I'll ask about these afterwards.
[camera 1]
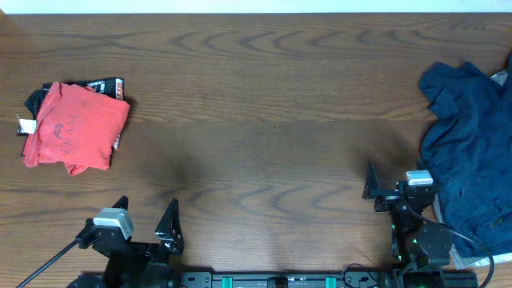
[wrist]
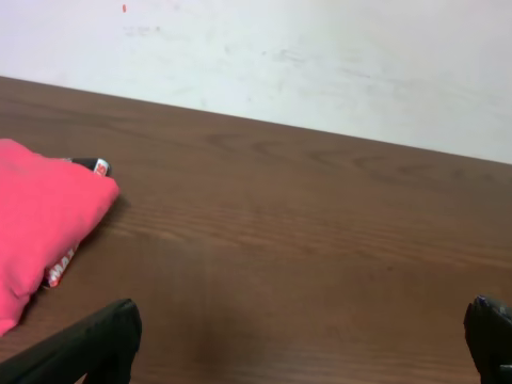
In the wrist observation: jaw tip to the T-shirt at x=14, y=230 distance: 36.6 cm
